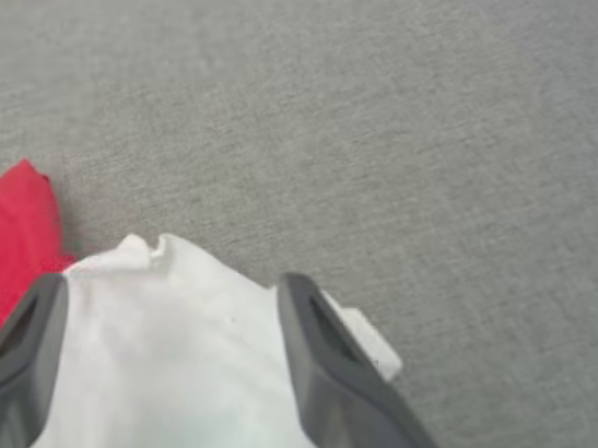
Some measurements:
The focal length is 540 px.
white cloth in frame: yes
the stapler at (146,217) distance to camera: not in this picture
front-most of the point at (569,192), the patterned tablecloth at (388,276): not in view
